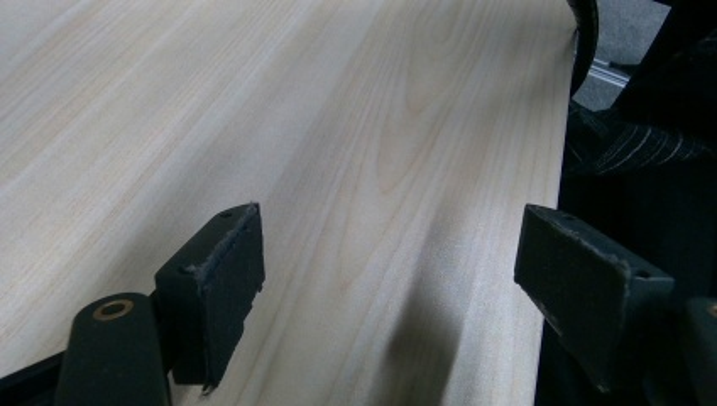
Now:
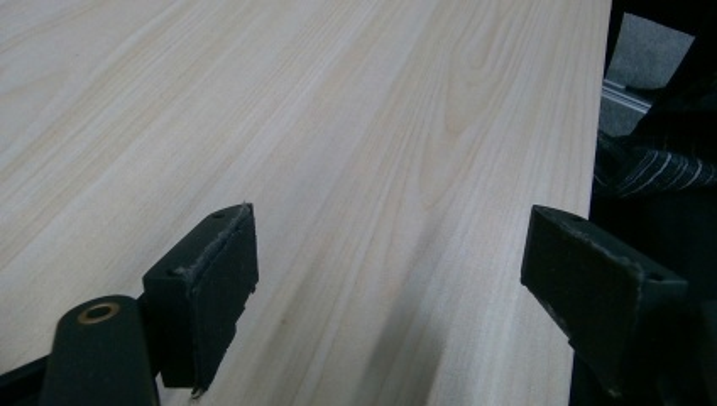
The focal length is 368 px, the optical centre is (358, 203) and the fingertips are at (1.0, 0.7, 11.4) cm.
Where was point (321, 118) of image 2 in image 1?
[271, 100]
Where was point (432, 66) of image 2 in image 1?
[392, 41]
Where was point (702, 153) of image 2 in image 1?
[684, 127]
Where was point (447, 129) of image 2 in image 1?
[407, 107]
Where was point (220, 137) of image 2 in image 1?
[159, 125]
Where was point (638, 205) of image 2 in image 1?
[619, 180]
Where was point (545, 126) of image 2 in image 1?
[513, 101]
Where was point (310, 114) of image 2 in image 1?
[258, 96]
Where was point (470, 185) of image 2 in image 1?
[432, 166]
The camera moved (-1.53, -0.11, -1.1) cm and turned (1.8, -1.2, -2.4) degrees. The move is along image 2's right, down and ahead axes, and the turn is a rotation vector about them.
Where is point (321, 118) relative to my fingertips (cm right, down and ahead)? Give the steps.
Same point in image 1: (271, 100)
Lens distortion: small
Without the rotation = (271, 100) rotated by (-1.8, 1.2, 2.4) degrees = (284, 109)
Parallax in x = 284 - 321 = -37 px
Pixels from centre = 284 - 358 = -74 px
Depth = (focal length * move right - pixels from centre * move ahead) / parallax = (368 * (-1.53) - (-74) * (-1.1)) / (-37) = (-563.04 - 81.4) / (-37) = -644.44 / (-37) = 17.4 cm
Right of the camera = (x - centre x) * depth / focal length = (321 - 358) * 17.4 / 368 = -1.7 cm
Down from the camera = (y - centre y) * depth / focal length = (118 - 203) * 17.4 / 368 = -4.0 cm
Offset = (right, down, depth) - fingertips = (-1.7, -4.0, 17.4) - (1.0, 0.7, 11.4) = (-2.7, -4.7, 6.0) cm
Would closing now pinch that exact spot? no
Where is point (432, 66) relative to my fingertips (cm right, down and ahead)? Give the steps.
Same point in image 1: (392, 41)
Lens distortion: small
Without the rotation = (392, 41) rotated by (-1.8, 1.2, 2.4) degrees = (406, 56)
Parallax in x = 406 - 432 = -26 px
Pixels from centre = 406 - 358 = 48 px
Depth = (focal length * move right - pixels from centre * move ahead) / parallax = (368 * (-1.53) - 48 * (-1.1)) / (-26) = (-563.04 - (-52.8)) / (-26) = -510.24 / (-26) = 19.6 cm
Right of the camera = (x - centre x) * depth / focal length = (432 - 358) * 19.6 / 368 = 3.9 cm
Down from the camera = (y - centre y) * depth / focal length = (66 - 203) * 19.6 / 368 = -7.3 cm
Offset = (right, down, depth) - fingertips = (3.9, -7.3, 19.6) - (1.0, 0.7, 11.4) = (2.9, -8.0, 8.2) cm
Would closing now pinch that exact spot? no
